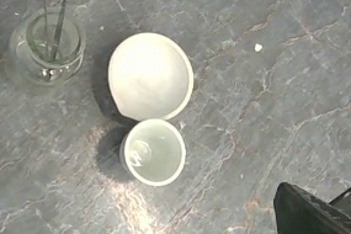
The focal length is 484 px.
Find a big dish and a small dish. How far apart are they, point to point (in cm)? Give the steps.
Big dish: pixel (150, 74), depth ≈ 35.6 cm
Small dish: pixel (155, 151), depth ≈ 34.3 cm
Gap in the image plane ≈ 5.7 cm
Depth gap = 35.6 - 34.3 = 1.3 cm
Distance = √(gap in the image plane² + depth gap²) = √(5.7² + 1.3²) = 5.8 cm
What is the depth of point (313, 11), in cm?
43.0
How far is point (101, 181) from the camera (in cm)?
35.5
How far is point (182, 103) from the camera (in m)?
0.356
